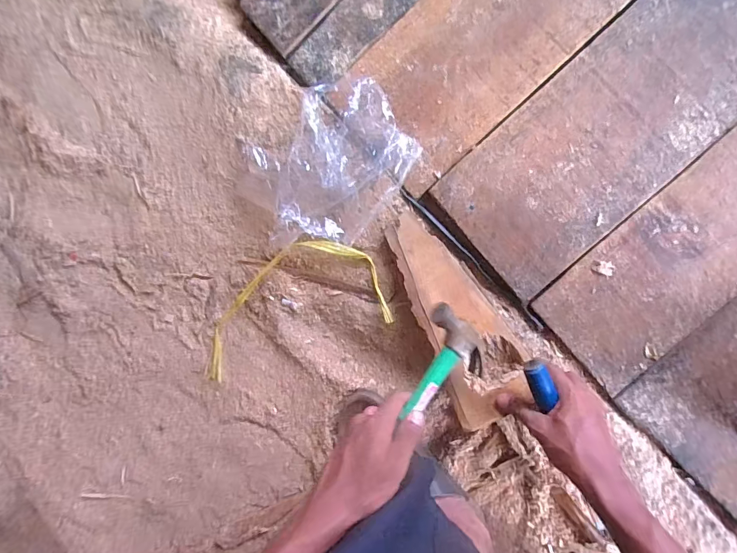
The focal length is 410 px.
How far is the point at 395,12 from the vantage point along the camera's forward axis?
0.530 meters

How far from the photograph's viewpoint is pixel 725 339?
45.4cm

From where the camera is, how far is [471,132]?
1.685ft

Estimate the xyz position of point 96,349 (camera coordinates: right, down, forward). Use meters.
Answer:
(-0.410, 0.111, 0.659)

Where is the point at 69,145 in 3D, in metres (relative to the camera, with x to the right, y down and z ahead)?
(-0.436, -0.192, 0.638)

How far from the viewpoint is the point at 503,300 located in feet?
1.705

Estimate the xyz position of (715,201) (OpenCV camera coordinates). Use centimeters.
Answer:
(40.6, -8.8, 45.6)

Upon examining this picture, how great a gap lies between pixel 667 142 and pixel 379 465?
484 millimetres

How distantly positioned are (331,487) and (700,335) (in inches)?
17.66

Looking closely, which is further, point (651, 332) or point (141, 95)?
point (141, 95)

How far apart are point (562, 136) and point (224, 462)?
25.29 inches

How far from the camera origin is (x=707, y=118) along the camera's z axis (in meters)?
0.458

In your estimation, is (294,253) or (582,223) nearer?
(582,223)

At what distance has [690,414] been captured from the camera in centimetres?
46.6

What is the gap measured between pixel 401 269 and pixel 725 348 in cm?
39.0

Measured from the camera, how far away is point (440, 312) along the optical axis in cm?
41.4

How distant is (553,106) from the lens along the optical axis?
0.490 m

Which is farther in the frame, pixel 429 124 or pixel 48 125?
pixel 48 125

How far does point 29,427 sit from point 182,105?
53.7 cm

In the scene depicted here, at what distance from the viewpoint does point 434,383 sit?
0.424m

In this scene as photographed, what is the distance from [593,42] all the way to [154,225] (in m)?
0.636
